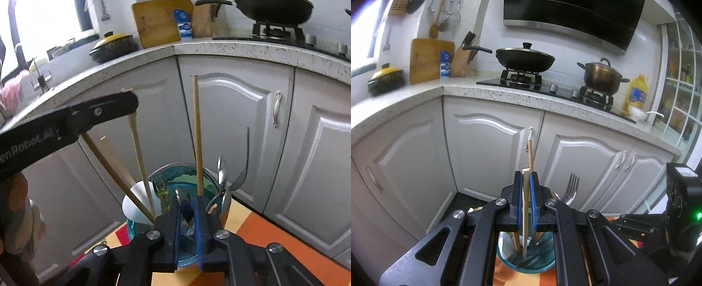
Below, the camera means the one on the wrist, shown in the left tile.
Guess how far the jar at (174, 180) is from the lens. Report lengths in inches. The camera sees the jar at (174, 180) at a depth of 8.9 in.
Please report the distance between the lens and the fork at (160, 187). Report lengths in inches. Measured from the camera, the fork at (160, 187) is 8.4 in away.
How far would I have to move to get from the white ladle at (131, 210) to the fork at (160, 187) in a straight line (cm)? The Euclidean distance from the white ladle at (131, 210) to the fork at (160, 187) measures 4.9 cm.
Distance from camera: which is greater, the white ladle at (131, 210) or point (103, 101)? Of the pair the white ladle at (131, 210) and point (103, 101), the one farther out is the white ladle at (131, 210).
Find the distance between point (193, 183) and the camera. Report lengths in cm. The estimated depth of point (193, 183) from the camera is 22.2 cm.
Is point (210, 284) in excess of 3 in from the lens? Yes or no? yes
